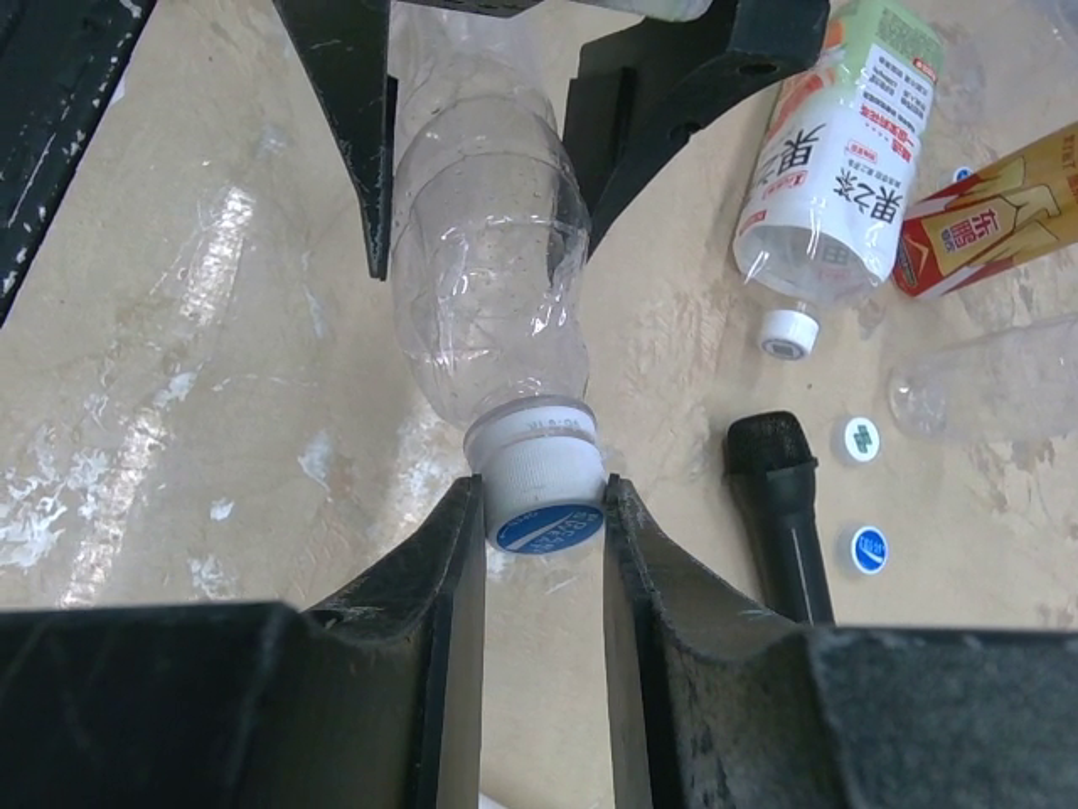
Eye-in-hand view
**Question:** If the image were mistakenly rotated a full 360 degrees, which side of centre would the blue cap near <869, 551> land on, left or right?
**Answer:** right

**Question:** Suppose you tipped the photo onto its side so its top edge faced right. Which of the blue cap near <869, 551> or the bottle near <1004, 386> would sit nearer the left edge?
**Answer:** the blue cap

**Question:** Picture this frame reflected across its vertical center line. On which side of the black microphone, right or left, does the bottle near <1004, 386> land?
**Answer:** left

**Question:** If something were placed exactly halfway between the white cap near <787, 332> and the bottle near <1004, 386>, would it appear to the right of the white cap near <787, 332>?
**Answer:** yes

